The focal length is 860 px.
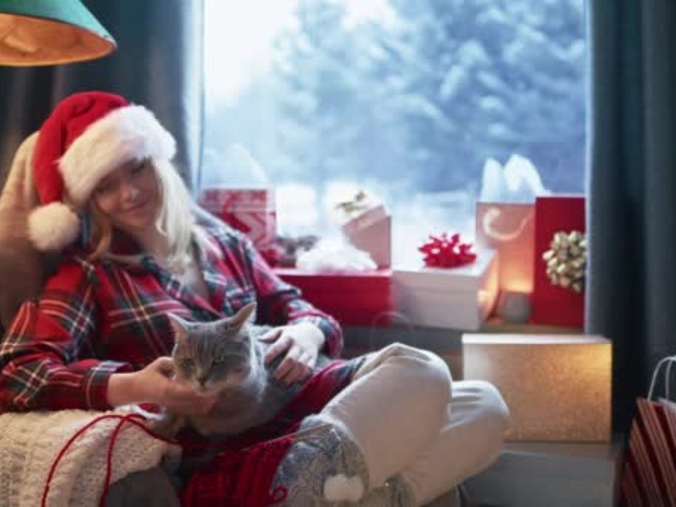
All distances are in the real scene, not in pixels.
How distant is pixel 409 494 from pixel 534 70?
1.24 meters

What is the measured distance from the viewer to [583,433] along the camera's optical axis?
1876 mm

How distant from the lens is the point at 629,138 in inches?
77.3

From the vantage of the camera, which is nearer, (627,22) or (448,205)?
(627,22)

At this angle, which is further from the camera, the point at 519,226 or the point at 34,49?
the point at 519,226

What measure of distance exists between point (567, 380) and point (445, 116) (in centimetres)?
85

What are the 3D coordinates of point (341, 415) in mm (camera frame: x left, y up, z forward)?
(-7, -288, 1521)

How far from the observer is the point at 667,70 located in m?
1.83

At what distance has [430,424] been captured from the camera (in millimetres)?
1586

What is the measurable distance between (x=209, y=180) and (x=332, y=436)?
43.2 inches

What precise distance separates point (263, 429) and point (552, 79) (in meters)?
1.26

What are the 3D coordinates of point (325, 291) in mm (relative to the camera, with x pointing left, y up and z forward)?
(32, -95, 2159)

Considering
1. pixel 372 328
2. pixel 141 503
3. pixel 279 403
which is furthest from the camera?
pixel 372 328

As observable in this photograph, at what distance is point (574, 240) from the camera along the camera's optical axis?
2025 mm

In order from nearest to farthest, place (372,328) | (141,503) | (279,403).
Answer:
(141,503), (279,403), (372,328)

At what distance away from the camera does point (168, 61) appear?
7.08 feet

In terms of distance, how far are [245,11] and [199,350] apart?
1300mm

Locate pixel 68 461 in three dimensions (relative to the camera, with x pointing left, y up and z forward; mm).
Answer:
(423, -328, 1357)

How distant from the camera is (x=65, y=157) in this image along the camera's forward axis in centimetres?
167

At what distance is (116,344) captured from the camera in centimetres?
171

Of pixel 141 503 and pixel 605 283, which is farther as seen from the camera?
pixel 605 283

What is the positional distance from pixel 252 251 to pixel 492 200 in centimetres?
64

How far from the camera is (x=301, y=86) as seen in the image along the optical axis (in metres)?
2.45
